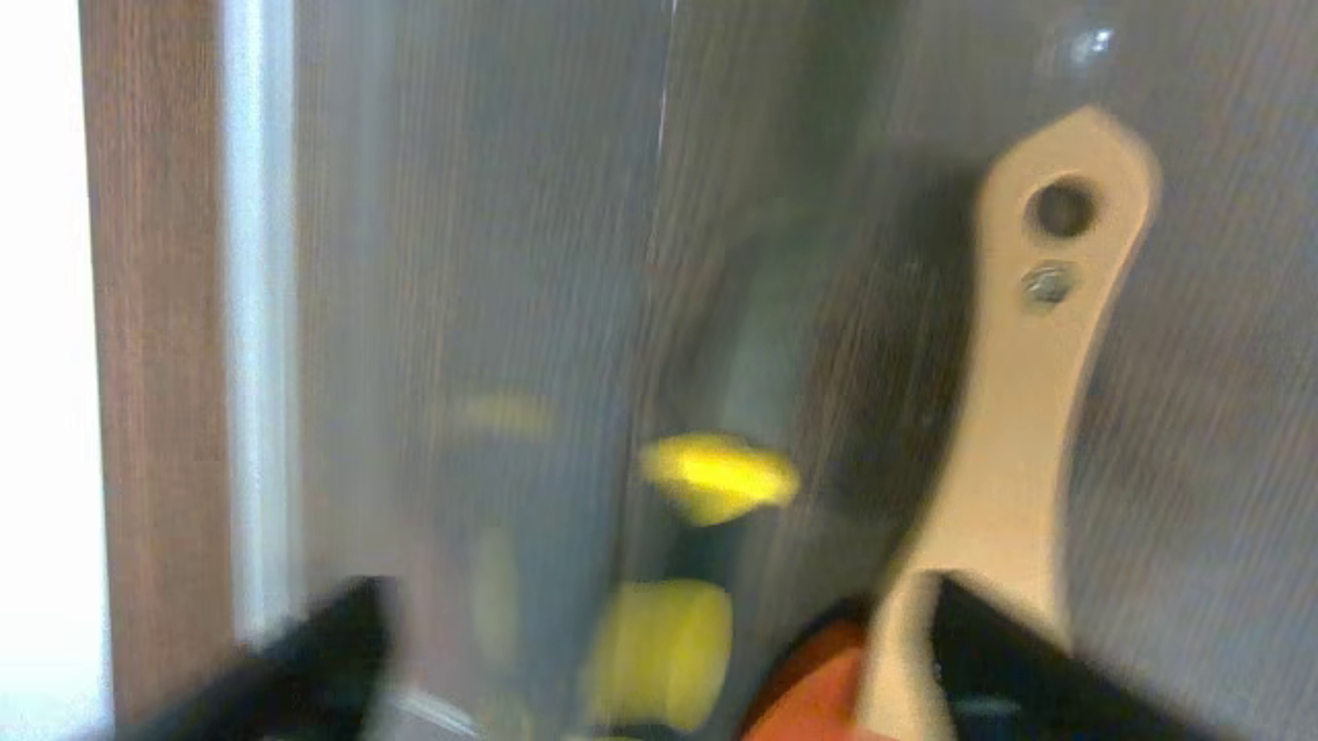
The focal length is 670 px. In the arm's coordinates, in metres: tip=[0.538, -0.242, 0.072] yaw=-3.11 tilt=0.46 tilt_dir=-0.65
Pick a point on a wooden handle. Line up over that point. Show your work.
Wooden handle: pixel (1041, 392)
Going straight down, the gripper lands at: (766, 463)
Error right in the picture ≈ 0.056 m
Error up in the picture ≈ 0.024 m
Picture right, in the arm's axes = (cos(yaw), sin(yaw)) = (cos(-3.11), sin(-3.11)) = (-1.000, -0.032)
Picture up, in the arm's axes = (-sin(yaw), cos(yaw)) = (0.032, -1.000)
Move = error right * picture right + error up * picture up = 0.056 * (-1.000, -0.032) + 0.024 * (0.032, -1.000) = (-0.055, -0.026) m
New position = tip + move = (0.538, -0.242) + (-0.055, -0.026) = (0.483, -0.268) m
Distance to move = sqrt((-0.055)^2 + (-0.026)^2) = 0.061 m
Lined up to begin with (within 0.02 m)? 0.061 >= 0.02, so no
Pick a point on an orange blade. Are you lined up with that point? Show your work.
Orange blade: pixel (812, 682)
Going straight down, the gripper lands at: (766, 463)
Error right in the picture ≈ 0.016 m
Error up in the picture ≈ -0.048 m
Picture right, in the arm's axes = (cos(yaw), sin(yaw)) = (cos(-3.11), sin(-3.11)) = (-1.000, -0.032)
Picture up, in the arm's axes = (-sin(yaw), cos(yaw)) = (0.032, -1.000)
Move = error right * picture right + error up * picture up = 0.016 * (-1.000, -0.032) + (-0.048) * (0.032, -1.000) = (-0.018, 0.047) m
New position = tip + move = (0.538, -0.242) + (-0.018, 0.047) = (0.520, -0.195) m
Distance to move = sqrt((-0.018)^2 + 0.047^2) = 0.050 m
Lined up (within 0.02 m)? 0.050 >= 0.02, so no
